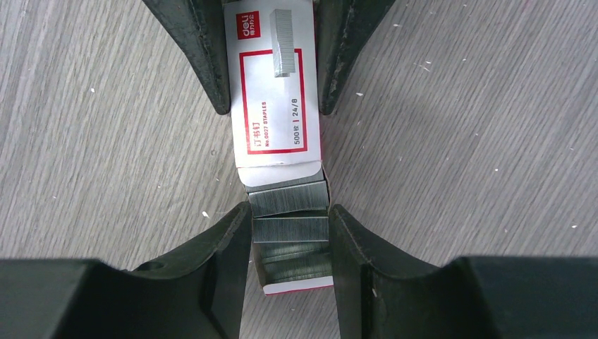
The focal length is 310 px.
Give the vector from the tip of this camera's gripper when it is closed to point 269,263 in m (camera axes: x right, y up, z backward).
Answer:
(-0.010, -0.026, 0.001)

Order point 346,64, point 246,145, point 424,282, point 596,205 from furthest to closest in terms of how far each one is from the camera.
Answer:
point 596,205 > point 246,145 > point 346,64 > point 424,282

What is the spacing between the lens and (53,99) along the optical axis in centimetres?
14.1

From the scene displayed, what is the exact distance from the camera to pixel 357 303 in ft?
0.244

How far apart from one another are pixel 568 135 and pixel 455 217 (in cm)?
6.6

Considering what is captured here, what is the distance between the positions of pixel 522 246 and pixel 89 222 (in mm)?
222

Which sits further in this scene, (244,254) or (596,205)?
(596,205)

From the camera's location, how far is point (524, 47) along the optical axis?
5.52 inches

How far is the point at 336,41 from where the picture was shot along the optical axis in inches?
3.89

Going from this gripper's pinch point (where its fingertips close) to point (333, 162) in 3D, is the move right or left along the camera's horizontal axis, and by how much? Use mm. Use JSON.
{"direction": "right", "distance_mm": 21}

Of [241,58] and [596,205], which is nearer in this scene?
[241,58]

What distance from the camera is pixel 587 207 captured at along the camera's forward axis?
154 mm

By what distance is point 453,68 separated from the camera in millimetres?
141

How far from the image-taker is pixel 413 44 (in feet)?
0.457

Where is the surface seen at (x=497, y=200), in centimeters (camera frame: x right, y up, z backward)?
(10.2, -1.4, -15.3)

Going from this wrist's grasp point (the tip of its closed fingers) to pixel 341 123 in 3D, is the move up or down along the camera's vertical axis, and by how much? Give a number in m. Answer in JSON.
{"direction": "up", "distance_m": 0.042}

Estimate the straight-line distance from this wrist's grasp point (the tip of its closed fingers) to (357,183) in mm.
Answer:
36

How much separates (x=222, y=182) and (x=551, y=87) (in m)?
0.164

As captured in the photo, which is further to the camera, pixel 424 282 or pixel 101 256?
pixel 101 256

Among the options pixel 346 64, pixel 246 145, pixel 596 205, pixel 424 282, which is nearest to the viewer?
pixel 424 282

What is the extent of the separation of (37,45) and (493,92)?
0.213 meters

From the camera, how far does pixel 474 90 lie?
0.143 metres

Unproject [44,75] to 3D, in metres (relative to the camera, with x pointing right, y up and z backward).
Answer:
(-0.116, 0.045, -0.139)

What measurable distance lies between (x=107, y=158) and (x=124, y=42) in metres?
0.055

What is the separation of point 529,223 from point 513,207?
0.013 metres

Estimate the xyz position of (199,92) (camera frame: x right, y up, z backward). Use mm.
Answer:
(-44, 37, -142)

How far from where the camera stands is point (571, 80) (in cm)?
14.3
